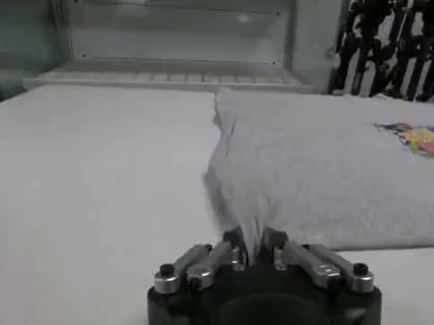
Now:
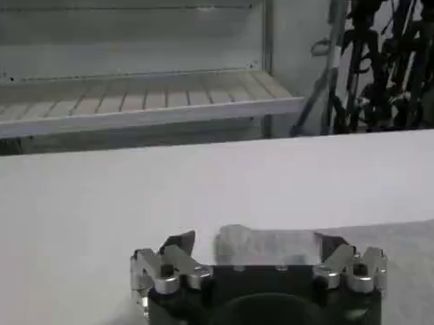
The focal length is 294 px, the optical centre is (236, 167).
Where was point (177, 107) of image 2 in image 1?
[211, 83]
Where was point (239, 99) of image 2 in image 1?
[259, 82]
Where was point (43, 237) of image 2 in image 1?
[138, 116]
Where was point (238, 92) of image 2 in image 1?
[259, 78]
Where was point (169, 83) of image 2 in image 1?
[205, 69]
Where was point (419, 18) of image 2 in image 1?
[420, 33]
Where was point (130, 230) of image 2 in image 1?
[185, 118]
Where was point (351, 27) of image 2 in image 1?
[360, 35]
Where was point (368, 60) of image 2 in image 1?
[371, 63]
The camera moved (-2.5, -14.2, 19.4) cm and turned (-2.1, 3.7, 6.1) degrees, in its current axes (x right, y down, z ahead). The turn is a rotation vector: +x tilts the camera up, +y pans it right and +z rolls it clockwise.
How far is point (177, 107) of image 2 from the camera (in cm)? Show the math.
Match in image 1: (211, 83)
Lens distortion: small
Without the rotation = (211, 83) rotated by (2.1, -3.7, -6.1) degrees = (182, 75)
Parallax in y = 75 - 107 = -32 px
Pixels from centre = 75 - 167 = -92 px
Depth = (focal length * move down - pixels from centre * move ahead) / parallax = (294 * (-14.2) - (-92) * 19.4) / (-32) = (-4174.8 - (-1784.8)) / (-32) = -2390 / (-32) = 74.7 cm
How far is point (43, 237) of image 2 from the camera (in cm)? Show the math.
Match in image 1: (138, 116)
Lens distortion: small
Without the rotation = (138, 116) rotated by (2.1, -3.7, -6.1) degrees = (110, 116)
Parallax in y = 116 - 237 = -121 px
Pixels from centre = 116 - 167 = -51 px
Depth = (focal length * move down - pixels from centre * move ahead) / parallax = (294 * (-14.2) - (-51) * 19.4) / (-121) = (-4174.8 - (-989.4)) / (-121) = -3185.4 / (-121) = 26.3 cm
